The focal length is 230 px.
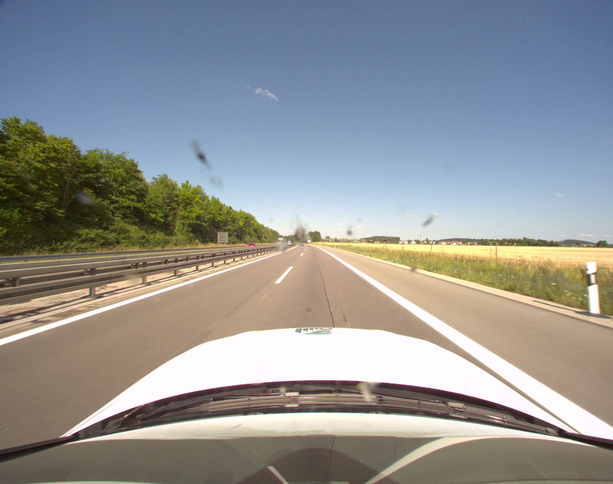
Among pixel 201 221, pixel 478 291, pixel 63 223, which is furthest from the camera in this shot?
pixel 201 221

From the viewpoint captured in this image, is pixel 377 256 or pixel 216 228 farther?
pixel 216 228

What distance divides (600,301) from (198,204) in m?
61.2

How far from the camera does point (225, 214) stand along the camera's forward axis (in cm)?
6860

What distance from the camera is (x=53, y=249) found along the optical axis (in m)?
21.5

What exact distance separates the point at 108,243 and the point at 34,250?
7.53 m

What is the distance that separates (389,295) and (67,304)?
8364 millimetres

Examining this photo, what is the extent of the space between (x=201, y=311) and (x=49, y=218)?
29.7 m

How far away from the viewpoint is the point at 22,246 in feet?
63.2

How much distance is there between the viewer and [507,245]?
11111mm

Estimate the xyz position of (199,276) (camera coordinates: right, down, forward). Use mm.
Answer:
(-5137, 1646, 10611)

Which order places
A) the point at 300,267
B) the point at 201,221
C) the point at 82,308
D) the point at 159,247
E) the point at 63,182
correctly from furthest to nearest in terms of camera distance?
the point at 201,221, the point at 159,247, the point at 63,182, the point at 300,267, the point at 82,308

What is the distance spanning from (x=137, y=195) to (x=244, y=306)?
4023 centimetres

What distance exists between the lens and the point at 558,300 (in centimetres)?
573

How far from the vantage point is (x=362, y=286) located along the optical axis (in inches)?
308

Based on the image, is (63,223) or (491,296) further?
(63,223)

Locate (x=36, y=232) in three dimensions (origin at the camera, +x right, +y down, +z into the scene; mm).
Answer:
(-25131, -762, 21030)

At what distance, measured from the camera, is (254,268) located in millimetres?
13631

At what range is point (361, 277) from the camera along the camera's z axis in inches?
380

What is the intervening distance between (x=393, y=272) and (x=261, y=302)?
288 inches

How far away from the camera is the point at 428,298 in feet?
19.4

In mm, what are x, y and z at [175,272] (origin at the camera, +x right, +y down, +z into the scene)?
(-6876, 1576, 11639)

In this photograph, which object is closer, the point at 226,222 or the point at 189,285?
the point at 189,285
